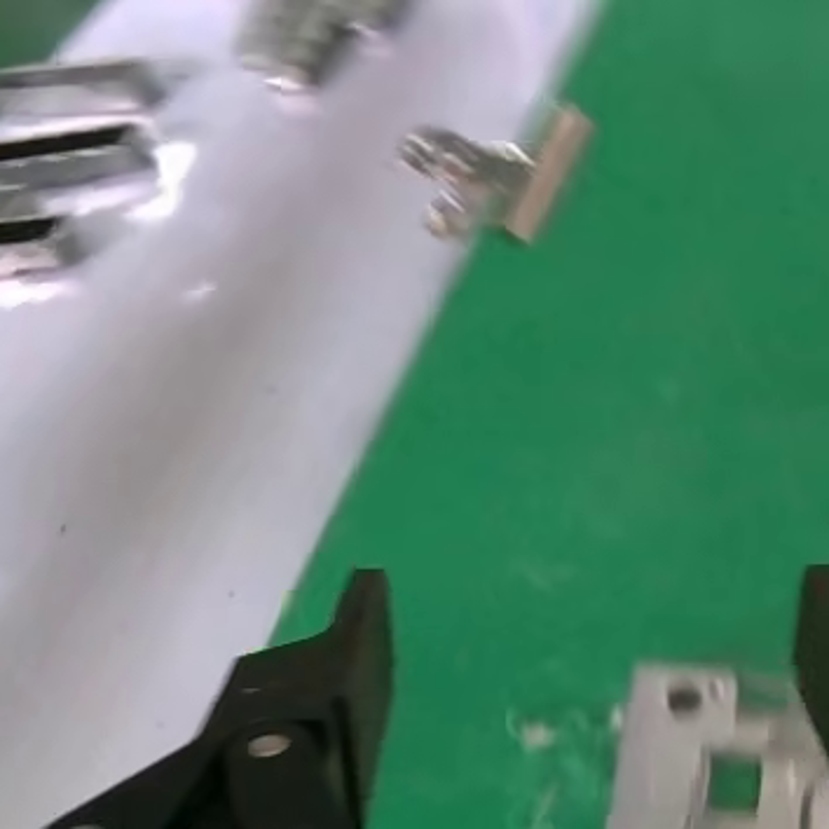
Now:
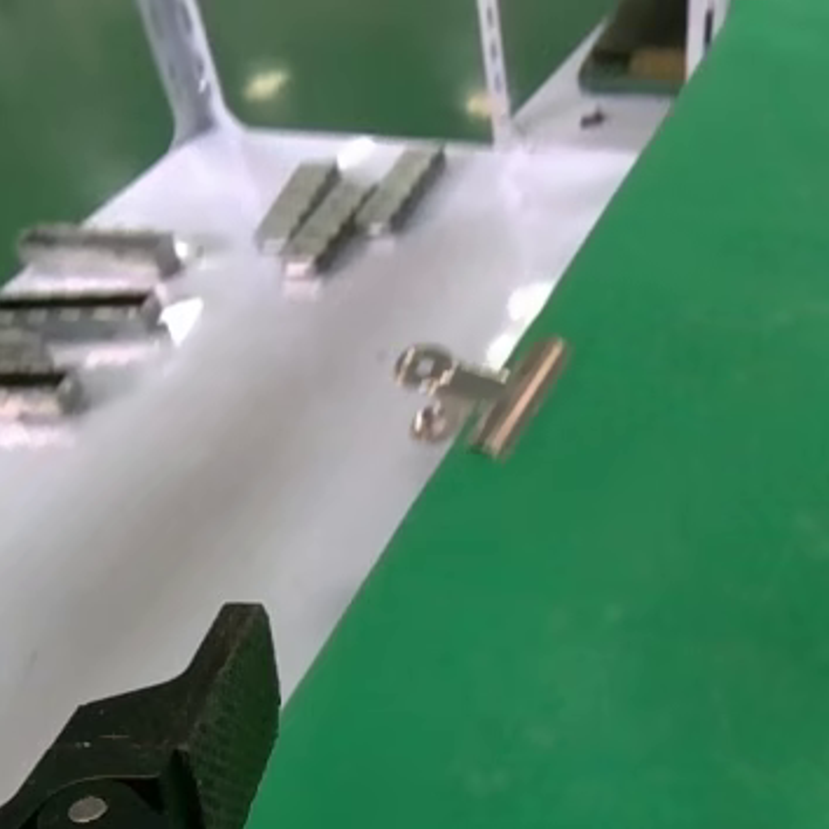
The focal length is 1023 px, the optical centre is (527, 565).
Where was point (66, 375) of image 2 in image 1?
[59, 222]
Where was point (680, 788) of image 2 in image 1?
[756, 563]
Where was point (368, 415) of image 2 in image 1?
[381, 223]
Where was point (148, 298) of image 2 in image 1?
[132, 130]
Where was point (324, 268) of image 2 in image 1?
[316, 78]
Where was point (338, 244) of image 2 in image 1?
[328, 51]
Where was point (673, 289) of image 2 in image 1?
[699, 36]
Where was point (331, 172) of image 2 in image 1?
out of view
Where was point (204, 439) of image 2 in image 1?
[211, 273]
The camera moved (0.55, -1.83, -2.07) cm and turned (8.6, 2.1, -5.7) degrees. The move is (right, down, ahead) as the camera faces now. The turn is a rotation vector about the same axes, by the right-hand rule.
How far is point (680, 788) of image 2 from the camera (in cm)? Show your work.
Match in image 1: (756, 563)
Lens distortion: small
Corrected for the turn = (756, 563) rotated by (-8.6, -2.1, 5.7) degrees = (711, 738)
Disparity in y = 738 - 788 = -50 px
Pixels from centre = 738 - 565 = 173 px
Depth = (focal length * move down - pixels from centre * move ahead) / disparity = (1023 * (-1.83) - 173 * (-2.07)) / (-50) = (-1872.09 - (-358.11)) / (-50) = -1513.98 / (-50) = 30.3 cm
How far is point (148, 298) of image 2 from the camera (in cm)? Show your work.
Match in image 1: (132, 130)
Lens distortion: small
Corrected for the turn = (132, 130) rotated by (-8.6, -2.1, 5.7) degrees = (147, 260)
Disparity in y = 260 - 298 = -38 px
Pixels from centre = 260 - 565 = -305 px
Depth = (focal length * move down - pixels from centre * move ahead) / disparity = (1023 * (-1.83) - (-305) * (-2.07)) / (-38) = (-1872.09 - 631.35) / (-38) = -2503.44 / (-38) = 65.9 cm
